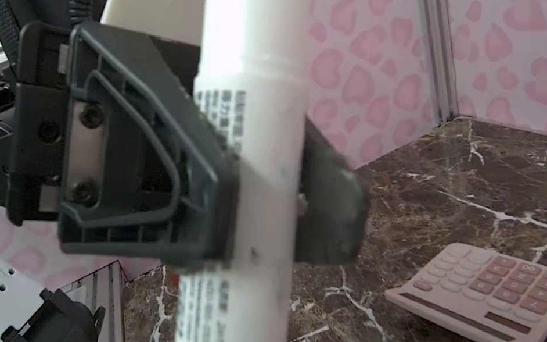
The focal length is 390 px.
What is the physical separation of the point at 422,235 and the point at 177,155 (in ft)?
1.72

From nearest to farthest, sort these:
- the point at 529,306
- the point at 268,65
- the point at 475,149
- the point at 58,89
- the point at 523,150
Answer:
the point at 268,65 → the point at 58,89 → the point at 529,306 → the point at 523,150 → the point at 475,149

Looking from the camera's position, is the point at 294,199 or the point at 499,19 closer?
the point at 294,199

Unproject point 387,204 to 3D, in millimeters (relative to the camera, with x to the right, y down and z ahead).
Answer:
(167, 46, 630)

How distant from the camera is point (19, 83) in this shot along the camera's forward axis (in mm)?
112

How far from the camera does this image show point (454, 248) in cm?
49.1

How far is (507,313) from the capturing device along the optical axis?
39.0cm

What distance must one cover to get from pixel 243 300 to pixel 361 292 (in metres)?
0.44

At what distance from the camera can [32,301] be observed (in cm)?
35.0

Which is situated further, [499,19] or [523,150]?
[499,19]

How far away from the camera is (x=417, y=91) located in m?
0.86

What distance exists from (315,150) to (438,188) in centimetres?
59.0

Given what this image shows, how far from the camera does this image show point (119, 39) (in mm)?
106

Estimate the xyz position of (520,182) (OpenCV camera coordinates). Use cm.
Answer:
(32.9, 1.4, 59.1)

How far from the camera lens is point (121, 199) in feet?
0.37

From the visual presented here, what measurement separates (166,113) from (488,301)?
0.41 meters

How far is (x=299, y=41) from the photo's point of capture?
7.9 centimetres

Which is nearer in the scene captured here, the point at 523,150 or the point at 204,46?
the point at 204,46

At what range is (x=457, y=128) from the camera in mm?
780

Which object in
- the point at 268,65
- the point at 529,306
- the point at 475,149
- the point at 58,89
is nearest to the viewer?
the point at 268,65

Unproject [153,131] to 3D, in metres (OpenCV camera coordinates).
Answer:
(-0.027, -0.008, 0.083)

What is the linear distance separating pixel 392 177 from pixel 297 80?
648 millimetres
